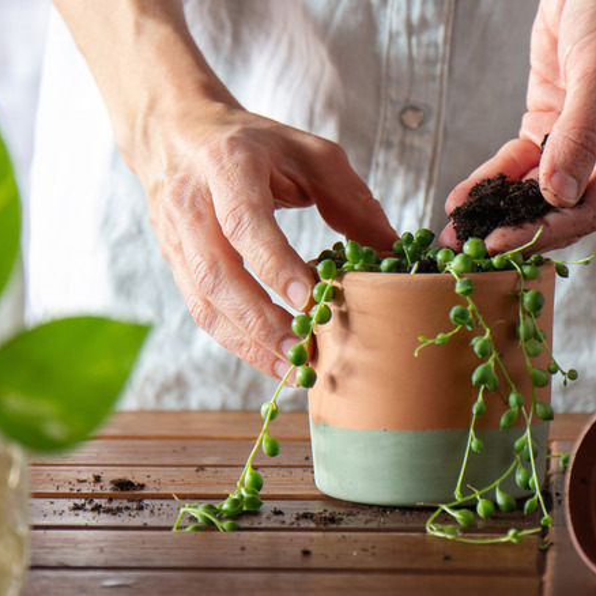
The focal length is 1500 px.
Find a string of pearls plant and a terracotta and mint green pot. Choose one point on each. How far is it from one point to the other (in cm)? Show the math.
String of pearls plant: at (485, 380), depth ~ 79.7 cm
Terracotta and mint green pot: at (410, 392), depth ~ 81.8 cm
Difference in the image plane ~ 4.1 cm
Depth difference = 81.8 - 79.7 = 2.1 cm
Straight-line distance = sqrt(difference in the image plane**2 + depth difference**2) = sqrt(4.1**2 + 2.1**2) = 4.6 cm
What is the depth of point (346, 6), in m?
1.167
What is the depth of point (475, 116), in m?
1.187
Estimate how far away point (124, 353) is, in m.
0.510
